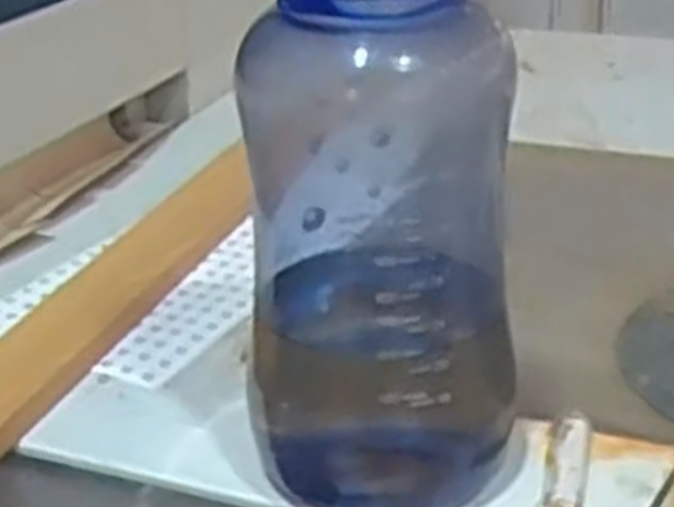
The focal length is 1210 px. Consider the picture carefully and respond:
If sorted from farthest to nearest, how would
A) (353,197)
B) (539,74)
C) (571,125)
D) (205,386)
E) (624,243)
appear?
(539,74)
(571,125)
(624,243)
(205,386)
(353,197)

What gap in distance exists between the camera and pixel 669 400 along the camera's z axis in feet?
1.804

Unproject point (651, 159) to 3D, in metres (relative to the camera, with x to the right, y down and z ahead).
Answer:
(0.207, -0.062, 0.801)

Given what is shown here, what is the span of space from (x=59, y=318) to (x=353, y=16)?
0.892 feet

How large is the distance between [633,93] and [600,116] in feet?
0.199

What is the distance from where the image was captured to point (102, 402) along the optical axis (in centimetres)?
57.2

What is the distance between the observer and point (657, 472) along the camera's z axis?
50.2 centimetres

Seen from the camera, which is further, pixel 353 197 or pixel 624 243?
pixel 624 243

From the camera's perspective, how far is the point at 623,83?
3.123 ft

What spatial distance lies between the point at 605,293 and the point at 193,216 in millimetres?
246

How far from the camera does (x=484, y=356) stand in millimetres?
474

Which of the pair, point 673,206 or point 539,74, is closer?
point 673,206

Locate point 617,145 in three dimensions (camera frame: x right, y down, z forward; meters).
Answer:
(0.192, -0.074, 0.834)

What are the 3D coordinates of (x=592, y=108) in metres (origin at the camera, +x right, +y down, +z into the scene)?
(0.189, -0.107, 0.896)

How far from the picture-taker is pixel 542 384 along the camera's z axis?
0.560m

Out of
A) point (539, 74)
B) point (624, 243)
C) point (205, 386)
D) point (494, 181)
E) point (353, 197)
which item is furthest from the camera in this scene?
point (539, 74)

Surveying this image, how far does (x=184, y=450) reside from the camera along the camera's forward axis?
536mm

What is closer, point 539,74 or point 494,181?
point 494,181

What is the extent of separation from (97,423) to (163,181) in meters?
0.285

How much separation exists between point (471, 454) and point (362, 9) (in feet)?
0.611

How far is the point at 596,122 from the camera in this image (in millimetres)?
869

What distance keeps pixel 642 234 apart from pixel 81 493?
34.9 cm

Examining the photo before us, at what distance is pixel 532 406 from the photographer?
0.544m
